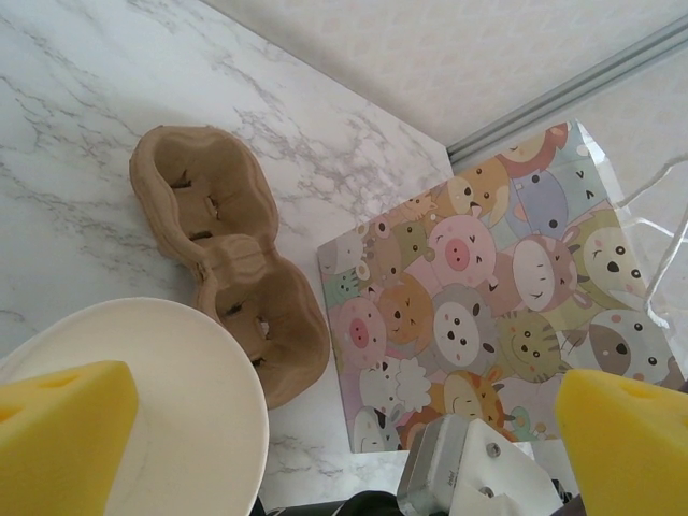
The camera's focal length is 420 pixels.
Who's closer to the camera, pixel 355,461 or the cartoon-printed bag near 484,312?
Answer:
The cartoon-printed bag near 484,312.
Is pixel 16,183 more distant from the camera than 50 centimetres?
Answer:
No
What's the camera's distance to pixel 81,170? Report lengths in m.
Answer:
Its depth is about 0.299 metres.
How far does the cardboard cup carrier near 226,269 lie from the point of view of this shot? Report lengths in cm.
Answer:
The camera is 29.7 centimetres from the cardboard cup carrier near 226,269.
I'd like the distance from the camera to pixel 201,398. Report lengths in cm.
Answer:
It's 14.4 centimetres away.
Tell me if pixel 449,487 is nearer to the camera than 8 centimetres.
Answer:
No
